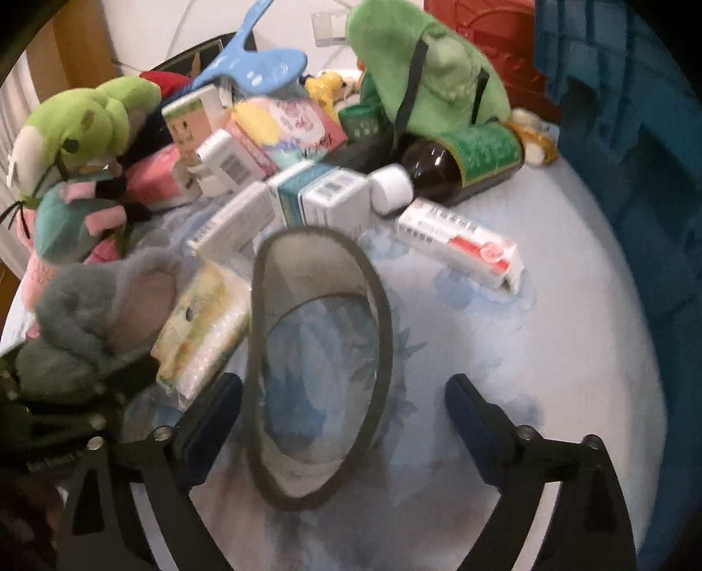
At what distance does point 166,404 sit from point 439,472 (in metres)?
0.141

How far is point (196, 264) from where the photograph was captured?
0.553 feet

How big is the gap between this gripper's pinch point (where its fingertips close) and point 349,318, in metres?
0.027

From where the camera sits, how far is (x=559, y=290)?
12.6 cm

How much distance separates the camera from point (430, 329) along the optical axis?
0.416ft

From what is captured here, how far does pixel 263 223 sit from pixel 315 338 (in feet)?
0.301

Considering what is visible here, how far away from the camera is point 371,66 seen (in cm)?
12.8

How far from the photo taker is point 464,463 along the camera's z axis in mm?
92

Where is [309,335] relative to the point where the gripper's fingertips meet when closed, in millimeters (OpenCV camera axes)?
(-20, -18, 4)

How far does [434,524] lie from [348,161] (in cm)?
21.0

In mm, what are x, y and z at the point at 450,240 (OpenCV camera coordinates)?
(55, -31, 135)

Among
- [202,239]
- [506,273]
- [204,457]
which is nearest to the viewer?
[204,457]

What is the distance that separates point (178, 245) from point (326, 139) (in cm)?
14.2

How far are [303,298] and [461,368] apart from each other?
0.279ft

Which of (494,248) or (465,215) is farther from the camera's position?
(465,215)

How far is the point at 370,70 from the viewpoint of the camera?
0.429 feet

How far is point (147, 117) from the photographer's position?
0.592 ft

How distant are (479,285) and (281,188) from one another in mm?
124

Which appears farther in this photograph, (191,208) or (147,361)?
(191,208)

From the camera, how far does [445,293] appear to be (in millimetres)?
136

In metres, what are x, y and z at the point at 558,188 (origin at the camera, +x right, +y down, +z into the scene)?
(0.189, -0.098, 0.173)

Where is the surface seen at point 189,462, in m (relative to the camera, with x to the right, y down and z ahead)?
(-0.045, 0.047, 0.058)

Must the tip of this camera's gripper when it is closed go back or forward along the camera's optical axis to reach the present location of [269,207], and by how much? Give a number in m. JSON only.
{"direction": "forward", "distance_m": 0.039}

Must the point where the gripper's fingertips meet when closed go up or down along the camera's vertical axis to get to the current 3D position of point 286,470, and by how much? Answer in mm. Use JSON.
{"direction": "down", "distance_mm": 38}

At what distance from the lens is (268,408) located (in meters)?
0.115

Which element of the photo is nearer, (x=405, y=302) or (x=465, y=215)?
(x=405, y=302)

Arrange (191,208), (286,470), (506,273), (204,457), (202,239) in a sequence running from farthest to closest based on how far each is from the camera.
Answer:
(191,208)
(202,239)
(506,273)
(286,470)
(204,457)
